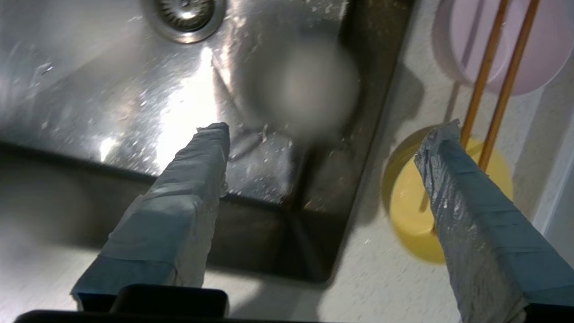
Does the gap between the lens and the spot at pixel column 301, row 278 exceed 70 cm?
Nope.

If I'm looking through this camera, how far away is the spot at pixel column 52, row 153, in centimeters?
46.5

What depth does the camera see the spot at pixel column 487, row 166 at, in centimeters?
30.8

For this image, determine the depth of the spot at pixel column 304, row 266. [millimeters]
360

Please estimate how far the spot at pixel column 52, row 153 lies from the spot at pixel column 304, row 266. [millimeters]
390

